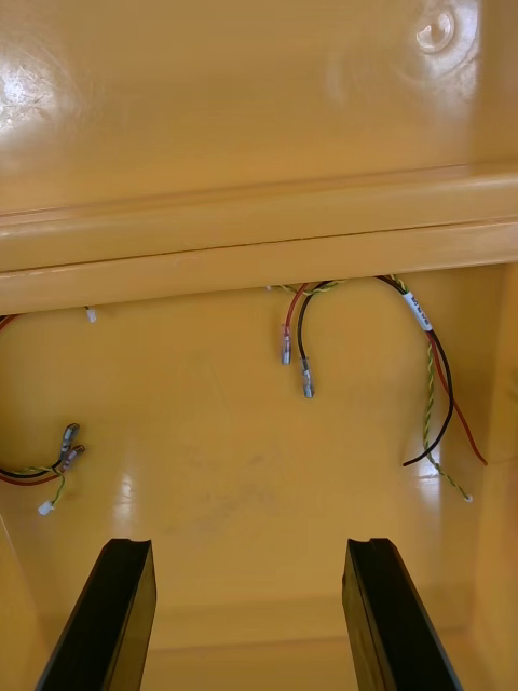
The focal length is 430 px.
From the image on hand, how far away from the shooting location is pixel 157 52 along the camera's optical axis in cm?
18.2

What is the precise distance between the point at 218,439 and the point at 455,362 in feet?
0.456

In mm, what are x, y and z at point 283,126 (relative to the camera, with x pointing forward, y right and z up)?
(193, 15, 99)

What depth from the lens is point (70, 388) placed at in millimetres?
235

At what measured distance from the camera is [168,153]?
0.196 m

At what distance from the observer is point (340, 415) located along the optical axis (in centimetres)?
24.2

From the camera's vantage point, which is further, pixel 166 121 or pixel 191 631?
pixel 191 631

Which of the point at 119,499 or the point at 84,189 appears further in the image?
the point at 119,499

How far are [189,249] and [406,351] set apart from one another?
0.454 ft

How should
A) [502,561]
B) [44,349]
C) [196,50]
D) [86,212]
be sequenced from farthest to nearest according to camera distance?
[502,561] > [44,349] > [86,212] > [196,50]

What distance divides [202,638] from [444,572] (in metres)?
0.174

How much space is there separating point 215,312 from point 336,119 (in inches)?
4.21

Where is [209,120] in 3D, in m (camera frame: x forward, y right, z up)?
(0.191, -0.018, 0.101)

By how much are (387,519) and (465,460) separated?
60mm

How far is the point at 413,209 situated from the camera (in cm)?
14.4

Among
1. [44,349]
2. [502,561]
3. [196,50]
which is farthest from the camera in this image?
[502,561]

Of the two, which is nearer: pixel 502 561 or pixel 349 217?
pixel 349 217

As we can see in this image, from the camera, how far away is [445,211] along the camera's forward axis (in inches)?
5.67

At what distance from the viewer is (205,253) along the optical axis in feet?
0.485

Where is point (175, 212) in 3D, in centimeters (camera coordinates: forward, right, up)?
(14.4, -2.5, 4.5)

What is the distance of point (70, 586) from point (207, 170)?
0.277 m

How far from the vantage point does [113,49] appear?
0.595 ft

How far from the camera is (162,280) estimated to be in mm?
151
